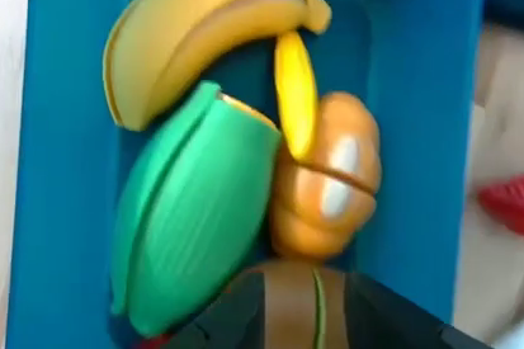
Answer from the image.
Suppose the image is rotated so its right edge becomes the top edge. Would the tupperware be above or below the yellow banana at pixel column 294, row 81?
above
To spot the tupperware near the beginning of an edge-to-edge sweep of the photo, should the sweep begin at the right or left edge?
right
